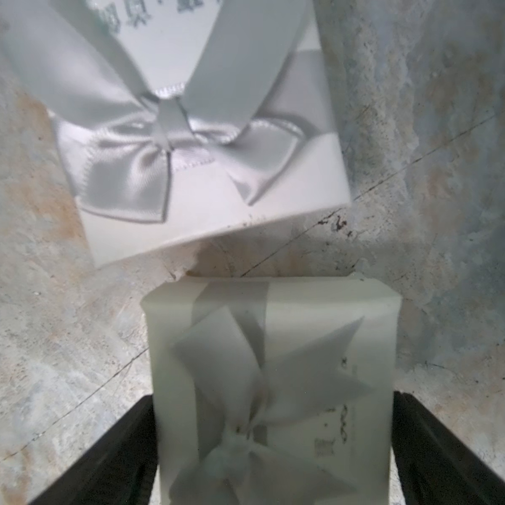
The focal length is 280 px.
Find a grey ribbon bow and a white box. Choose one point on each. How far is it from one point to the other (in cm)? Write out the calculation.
Grey ribbon bow: at (126, 134), depth ≈ 7.1 cm
White box: at (331, 447), depth ≈ 8.0 cm
Difference in the image plane ≈ 9.5 cm
Depth difference = 8.0 - 7.1 = 0.9 cm
Straight-line distance = √(difference in the image plane² + depth difference²) = √(9.5² + 0.9²) = 9.5 cm
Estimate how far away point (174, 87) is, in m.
0.070
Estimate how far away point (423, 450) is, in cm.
7.5
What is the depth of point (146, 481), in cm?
8.5
